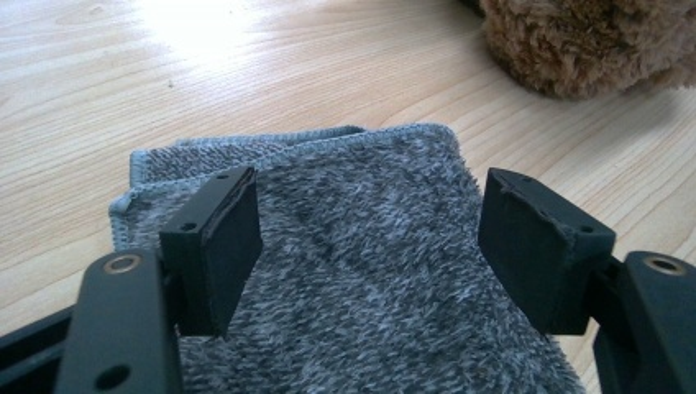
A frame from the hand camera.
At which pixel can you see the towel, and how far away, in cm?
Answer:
x=361, y=247, 13.7 cm
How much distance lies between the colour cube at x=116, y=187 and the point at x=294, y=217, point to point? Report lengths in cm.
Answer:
No colour cube visible
